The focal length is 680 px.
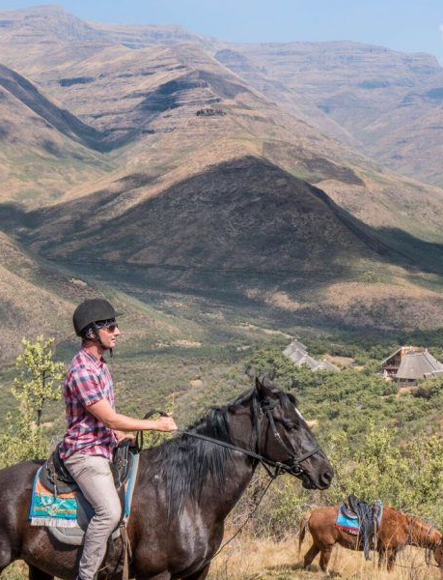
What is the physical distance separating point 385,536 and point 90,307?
8.79 m

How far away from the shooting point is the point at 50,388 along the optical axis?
18.8m

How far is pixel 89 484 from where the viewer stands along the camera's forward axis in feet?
20.1

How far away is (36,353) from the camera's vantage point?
19.6 meters

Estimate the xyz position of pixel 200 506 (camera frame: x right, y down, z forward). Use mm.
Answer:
(-200, 2086, 6468)

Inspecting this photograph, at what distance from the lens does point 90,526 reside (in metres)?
6.13

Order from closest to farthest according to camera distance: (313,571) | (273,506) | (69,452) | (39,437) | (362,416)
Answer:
(69,452) < (313,571) < (39,437) < (273,506) < (362,416)

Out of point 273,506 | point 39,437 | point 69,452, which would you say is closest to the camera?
point 69,452

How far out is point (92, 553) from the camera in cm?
611

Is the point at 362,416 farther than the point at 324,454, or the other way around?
the point at 362,416

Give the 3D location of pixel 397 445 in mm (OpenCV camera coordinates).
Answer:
(11930, 10604, 44859)

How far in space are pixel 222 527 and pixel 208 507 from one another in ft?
1.14

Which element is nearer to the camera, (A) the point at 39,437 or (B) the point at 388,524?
(B) the point at 388,524

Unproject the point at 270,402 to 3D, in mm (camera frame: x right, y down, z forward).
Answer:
(497, 1141, 6732)

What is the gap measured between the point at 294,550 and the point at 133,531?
28.8 ft

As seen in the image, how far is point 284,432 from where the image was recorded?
263 inches

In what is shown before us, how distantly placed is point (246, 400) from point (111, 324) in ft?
5.14

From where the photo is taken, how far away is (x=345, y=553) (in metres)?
13.3

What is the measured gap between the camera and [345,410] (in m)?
66.6

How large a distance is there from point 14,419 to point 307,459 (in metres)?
19.4

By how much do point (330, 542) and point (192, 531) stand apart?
685cm

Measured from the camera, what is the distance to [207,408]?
7.12m

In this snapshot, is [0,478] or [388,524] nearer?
[0,478]
